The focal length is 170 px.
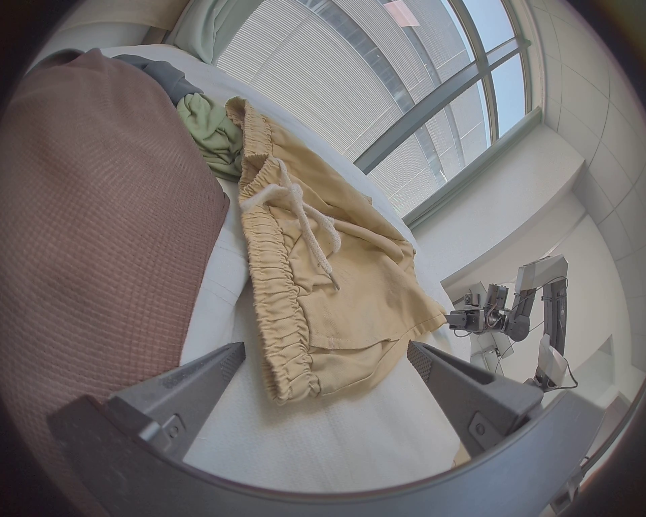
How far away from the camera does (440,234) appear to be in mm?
1782

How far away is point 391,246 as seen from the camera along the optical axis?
11.34 inches

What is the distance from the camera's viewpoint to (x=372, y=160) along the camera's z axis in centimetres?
129.6

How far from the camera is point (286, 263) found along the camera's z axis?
11.5 centimetres

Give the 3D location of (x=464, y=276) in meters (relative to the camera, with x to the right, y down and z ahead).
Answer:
(1.904, 0.234, 1.936)

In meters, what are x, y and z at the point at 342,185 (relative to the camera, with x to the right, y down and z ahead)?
(0.023, -0.086, 0.195)

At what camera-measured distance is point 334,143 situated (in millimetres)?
1191

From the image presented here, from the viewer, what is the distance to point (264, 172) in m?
0.13

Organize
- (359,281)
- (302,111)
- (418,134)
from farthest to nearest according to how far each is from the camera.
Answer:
(418,134) > (302,111) > (359,281)

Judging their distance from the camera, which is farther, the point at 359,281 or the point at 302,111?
the point at 302,111

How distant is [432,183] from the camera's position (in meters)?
1.66

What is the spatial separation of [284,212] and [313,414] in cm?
14.5

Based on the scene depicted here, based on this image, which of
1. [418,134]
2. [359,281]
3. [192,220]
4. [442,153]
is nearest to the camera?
[192,220]

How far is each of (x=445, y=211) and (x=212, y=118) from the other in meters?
2.30

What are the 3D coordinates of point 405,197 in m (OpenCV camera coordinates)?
(0.924, -0.684, 1.756)

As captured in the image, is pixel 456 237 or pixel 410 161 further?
pixel 456 237

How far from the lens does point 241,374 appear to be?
0.07 meters

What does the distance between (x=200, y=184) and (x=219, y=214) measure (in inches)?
1.01

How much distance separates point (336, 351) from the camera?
0.360 ft

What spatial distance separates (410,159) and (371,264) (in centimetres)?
163.6

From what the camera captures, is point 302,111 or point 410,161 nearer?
point 302,111

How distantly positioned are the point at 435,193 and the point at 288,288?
2197mm

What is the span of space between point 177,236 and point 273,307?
0.06m
